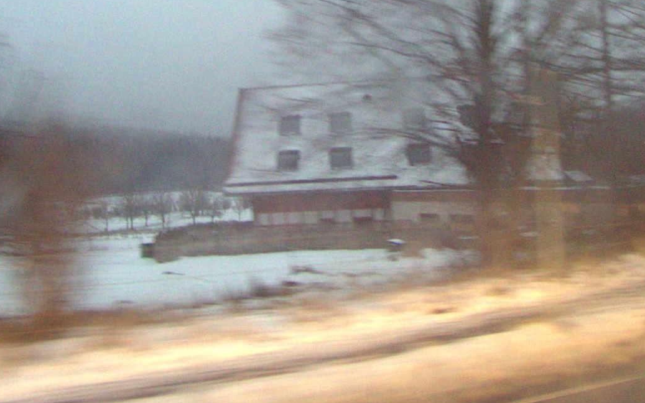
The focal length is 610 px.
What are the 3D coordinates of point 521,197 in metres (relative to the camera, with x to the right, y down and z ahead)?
(3.49, -0.08, 11.07)

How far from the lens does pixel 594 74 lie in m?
10.9

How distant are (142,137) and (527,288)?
18.7 ft

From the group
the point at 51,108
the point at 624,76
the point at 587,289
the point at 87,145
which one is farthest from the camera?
the point at 624,76

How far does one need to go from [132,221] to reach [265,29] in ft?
18.5

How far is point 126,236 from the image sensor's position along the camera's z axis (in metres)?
6.69

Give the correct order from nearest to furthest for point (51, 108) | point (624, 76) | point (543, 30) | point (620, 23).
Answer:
point (51, 108) → point (620, 23) → point (624, 76) → point (543, 30)

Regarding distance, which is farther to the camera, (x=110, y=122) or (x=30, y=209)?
(x=110, y=122)

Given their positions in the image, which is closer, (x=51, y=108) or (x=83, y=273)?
(x=51, y=108)

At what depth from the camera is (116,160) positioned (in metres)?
6.72

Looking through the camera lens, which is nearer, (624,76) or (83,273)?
(83,273)

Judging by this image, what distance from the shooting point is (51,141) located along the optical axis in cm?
654

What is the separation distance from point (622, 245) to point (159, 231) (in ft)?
122

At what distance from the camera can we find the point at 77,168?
6.74 m

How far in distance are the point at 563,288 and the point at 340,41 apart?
21.2ft

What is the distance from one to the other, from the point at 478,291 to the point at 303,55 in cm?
496

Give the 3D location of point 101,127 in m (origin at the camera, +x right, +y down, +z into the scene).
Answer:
(-2.56, -0.82, 6.87)

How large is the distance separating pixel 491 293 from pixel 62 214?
568cm

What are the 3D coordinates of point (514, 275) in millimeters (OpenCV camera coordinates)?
(2821, 1048, 9348)

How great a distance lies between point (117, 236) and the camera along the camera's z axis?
674 centimetres

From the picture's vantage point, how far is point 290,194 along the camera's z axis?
39.3 m

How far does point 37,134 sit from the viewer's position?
6.41 m

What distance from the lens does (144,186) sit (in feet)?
21.8
